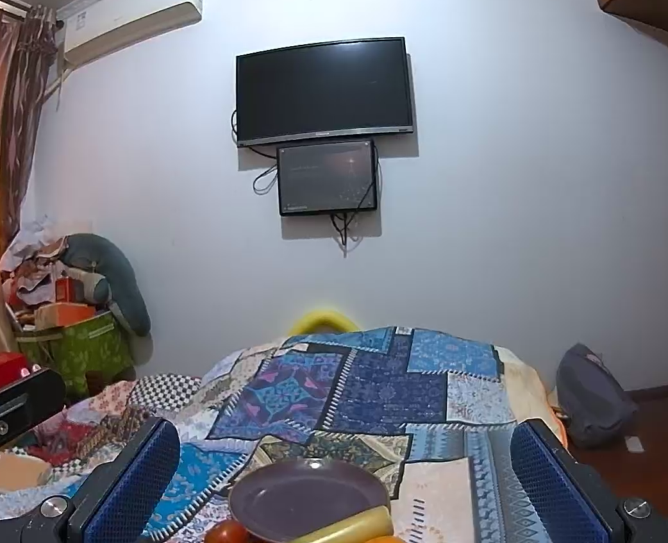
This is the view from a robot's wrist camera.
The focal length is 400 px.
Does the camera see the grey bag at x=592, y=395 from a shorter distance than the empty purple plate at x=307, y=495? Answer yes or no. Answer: No.
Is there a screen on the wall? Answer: Yes, there is a screen mounted on the wall.
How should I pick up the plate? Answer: Grip the rim and keep it level.
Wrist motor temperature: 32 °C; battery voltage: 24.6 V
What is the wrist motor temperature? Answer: The wrist motor temperature is 32 °C.
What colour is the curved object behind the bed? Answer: The curved object behind the bed is yellow.
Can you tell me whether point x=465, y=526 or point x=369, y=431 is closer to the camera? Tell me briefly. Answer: Point x=465, y=526, I think.
